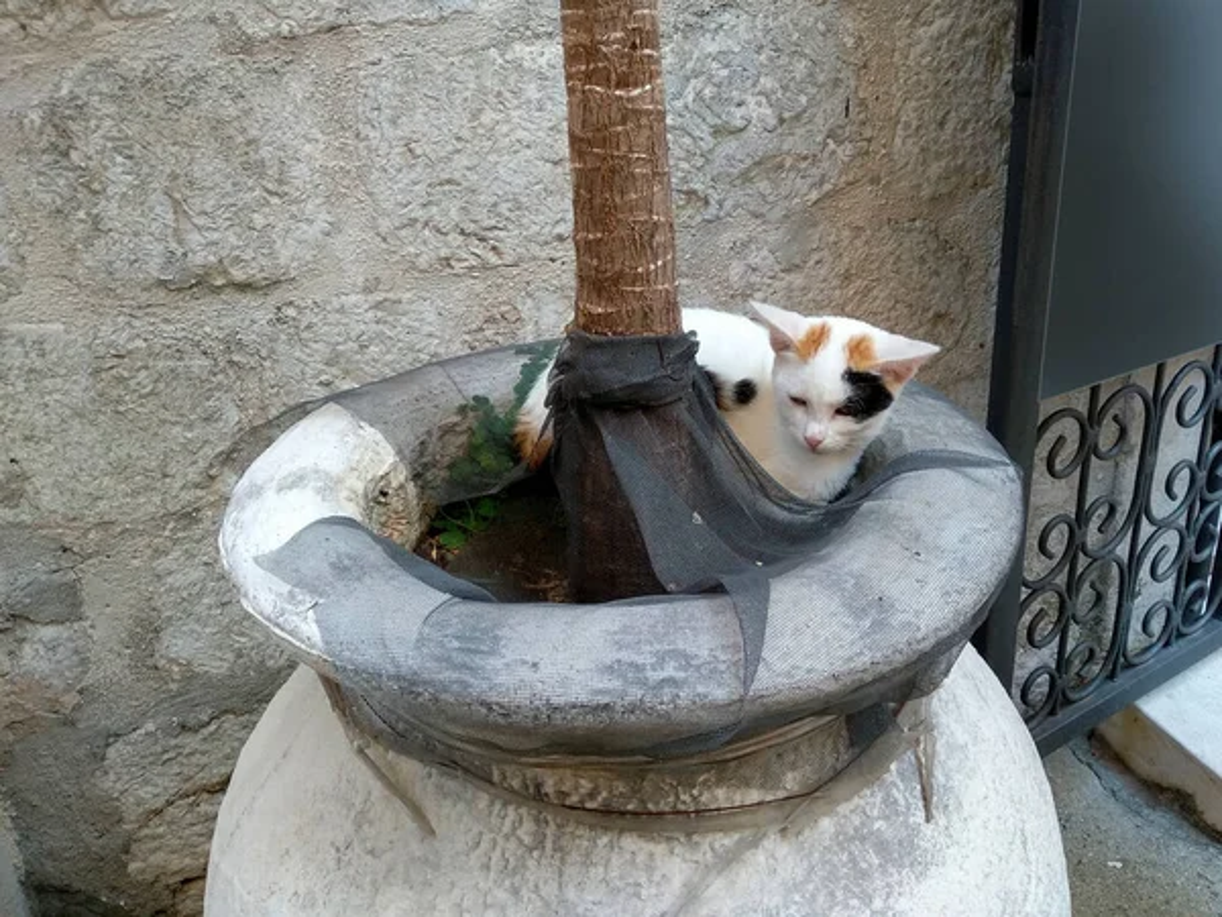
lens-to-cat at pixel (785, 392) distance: 1.26 m
